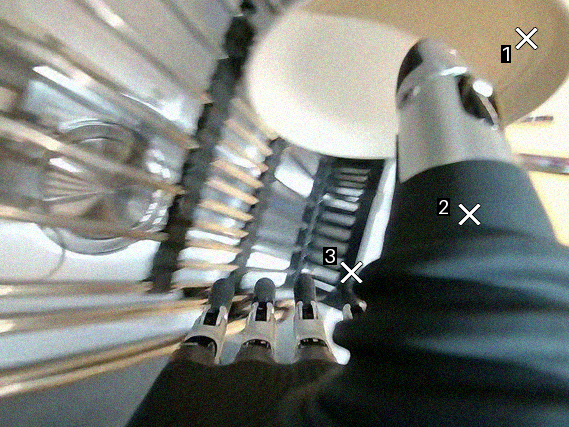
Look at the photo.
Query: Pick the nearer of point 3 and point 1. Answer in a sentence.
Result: Pretty sure it's point 1.
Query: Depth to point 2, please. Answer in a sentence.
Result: That's 0.055 m.
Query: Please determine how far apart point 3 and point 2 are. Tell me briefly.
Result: About 0.265 m apart.
